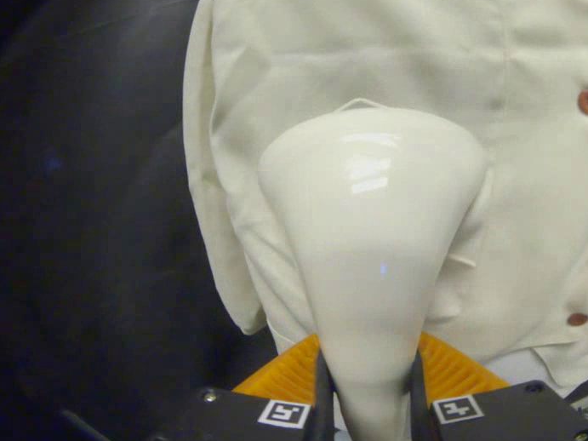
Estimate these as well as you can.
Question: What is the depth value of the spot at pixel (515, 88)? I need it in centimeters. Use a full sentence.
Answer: The z-distance from the camera to the spot at pixel (515, 88) is 8.6 cm.

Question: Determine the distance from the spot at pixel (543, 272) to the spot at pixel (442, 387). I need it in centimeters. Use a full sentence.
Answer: The actual distance between the spot at pixel (543, 272) and the spot at pixel (442, 387) is close to 10.4 cm.

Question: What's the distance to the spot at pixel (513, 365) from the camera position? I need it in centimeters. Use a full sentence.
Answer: The estimated depth of the spot at pixel (513, 365) from the camera is 12.4 cm.

